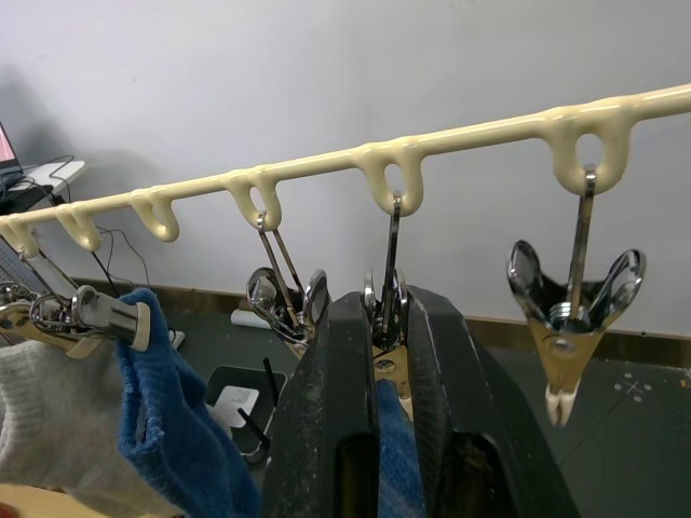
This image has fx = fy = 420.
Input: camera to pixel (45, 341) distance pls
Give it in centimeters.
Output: Roughly 18.4 cm from the viewpoint.
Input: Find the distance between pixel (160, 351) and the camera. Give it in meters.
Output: It's about 0.188 m away.
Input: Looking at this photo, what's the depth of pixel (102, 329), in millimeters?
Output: Somewhere near 158 mm.
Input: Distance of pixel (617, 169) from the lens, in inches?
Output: Estimated at 4.1 in.
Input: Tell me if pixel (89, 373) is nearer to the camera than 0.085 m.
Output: no
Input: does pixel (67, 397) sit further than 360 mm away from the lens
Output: no
